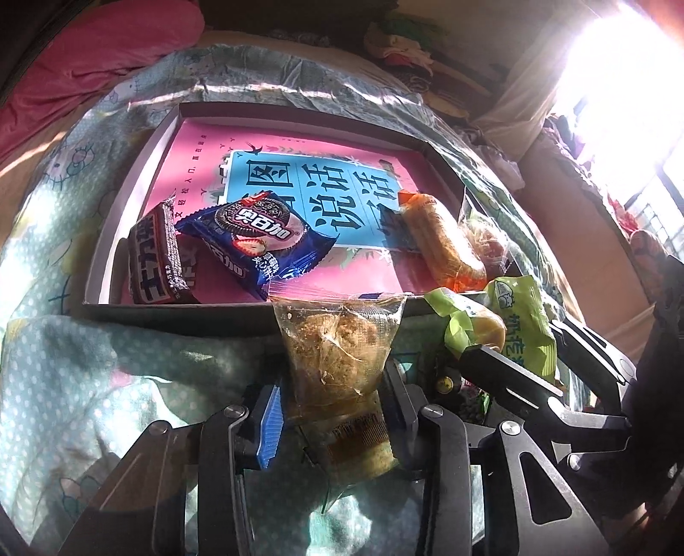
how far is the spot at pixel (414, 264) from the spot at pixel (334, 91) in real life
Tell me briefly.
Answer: Just about 42.2 centimetres.
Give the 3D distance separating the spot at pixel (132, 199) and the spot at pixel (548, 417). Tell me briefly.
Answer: Best guess: 24.9 centimetres.
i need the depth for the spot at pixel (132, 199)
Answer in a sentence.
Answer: The spot at pixel (132, 199) sits about 12.5 centimetres away.
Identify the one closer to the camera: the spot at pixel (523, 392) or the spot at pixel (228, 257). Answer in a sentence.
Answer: The spot at pixel (523, 392) is closer to the camera.
